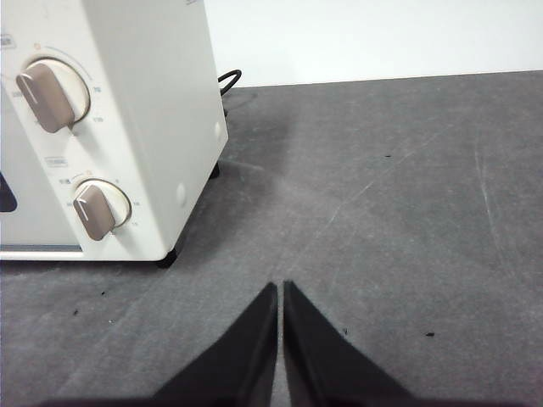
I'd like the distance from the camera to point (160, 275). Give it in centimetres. It's about 30.6 cm away.
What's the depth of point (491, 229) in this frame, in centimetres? That's 31.6 cm.
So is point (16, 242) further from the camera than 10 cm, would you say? Yes
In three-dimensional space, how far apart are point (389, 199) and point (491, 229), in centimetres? Approximately 8.9 cm.
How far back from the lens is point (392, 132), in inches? Estimated at 19.3 in.
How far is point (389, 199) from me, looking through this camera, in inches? Depth: 14.4 in.
